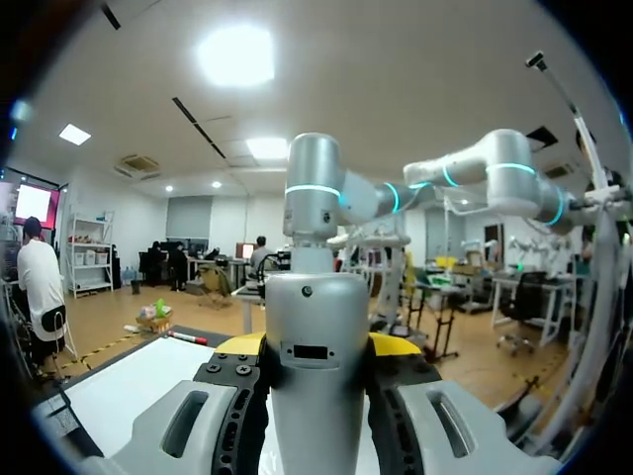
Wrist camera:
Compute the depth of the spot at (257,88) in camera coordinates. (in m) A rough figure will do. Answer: 1.6 meters
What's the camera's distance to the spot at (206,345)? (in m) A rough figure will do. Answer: 0.5 meters
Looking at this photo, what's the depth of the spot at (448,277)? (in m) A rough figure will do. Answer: 3.7 meters
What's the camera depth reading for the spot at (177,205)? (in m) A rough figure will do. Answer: 4.7 meters
